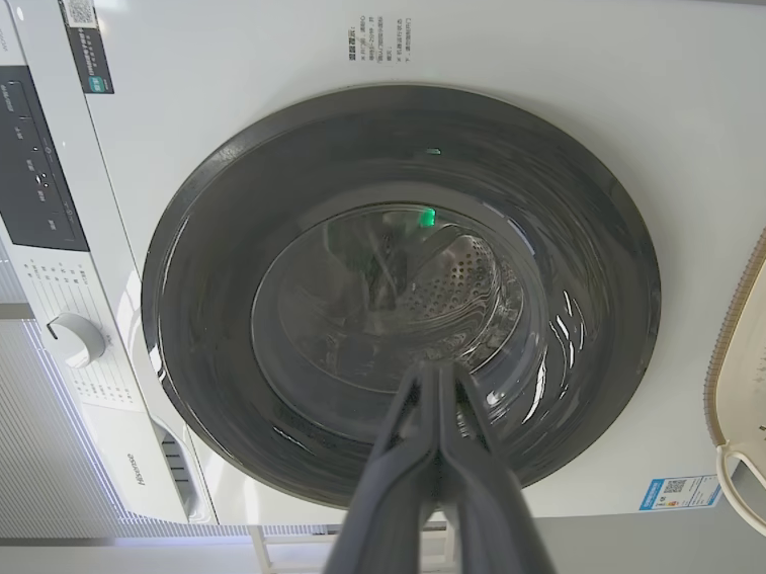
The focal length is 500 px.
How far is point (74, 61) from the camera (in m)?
0.34
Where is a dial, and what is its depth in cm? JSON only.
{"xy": [71, 338], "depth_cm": 44.8}
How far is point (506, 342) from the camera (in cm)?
51.9
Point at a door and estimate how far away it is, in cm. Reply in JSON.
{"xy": [403, 144], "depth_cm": 35.3}
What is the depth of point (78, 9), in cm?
32.3
